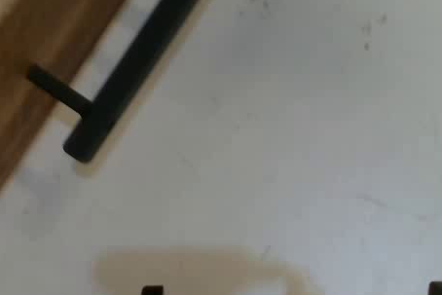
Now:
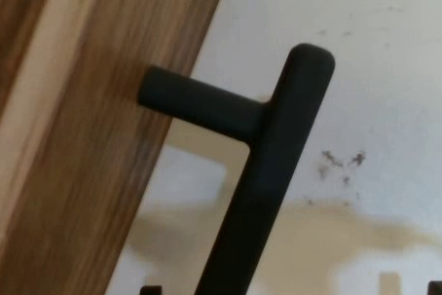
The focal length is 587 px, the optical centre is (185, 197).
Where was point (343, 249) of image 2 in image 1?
[253, 46]
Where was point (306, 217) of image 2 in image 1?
[236, 23]
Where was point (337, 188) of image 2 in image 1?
[258, 9]
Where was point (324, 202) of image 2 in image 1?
[249, 16]
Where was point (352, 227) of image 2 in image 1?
[262, 33]
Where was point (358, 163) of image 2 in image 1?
out of view
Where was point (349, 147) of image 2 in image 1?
out of view
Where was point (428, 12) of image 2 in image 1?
out of view
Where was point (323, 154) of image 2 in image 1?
out of view
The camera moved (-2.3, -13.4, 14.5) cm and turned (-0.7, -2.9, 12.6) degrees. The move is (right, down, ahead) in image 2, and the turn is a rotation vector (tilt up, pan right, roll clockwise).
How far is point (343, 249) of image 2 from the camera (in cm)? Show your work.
Match in image 1: (253, 46)
Lens distortion: small
With the camera's turn undone = (253, 46) rotated by (0.7, 2.9, -12.6) degrees = (248, 23)
Disparity in y = 23 - 249 = -226 px
Pixels from centre = 23 - 197 = -174 px
Depth = (focal length * move down - pixels from centre * move ahead) / disparity = (587 * (-13.4) - (-174) * 14.5) / (-226) = (-7865.8 - (-2523)) / (-226) = -5342.8 / (-226) = 23.6 cm
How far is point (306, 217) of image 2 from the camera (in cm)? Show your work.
Match in image 1: (236, 23)
Lens distortion: small
With the camera's turn undone = (236, 23) rotated by (0.7, 2.9, -12.6) degrees = (226, 4)
Disparity in y = 4 - 217 = -213 px
Pixels from centre = 4 - 197 = -193 px
Depth = (focal length * move down - pixels from centre * move ahead) / disparity = (587 * (-13.4) - (-193) * 14.5) / (-213) = (-7865.8 - (-2798.5)) / (-213) = -5067.3 / (-213) = 23.8 cm
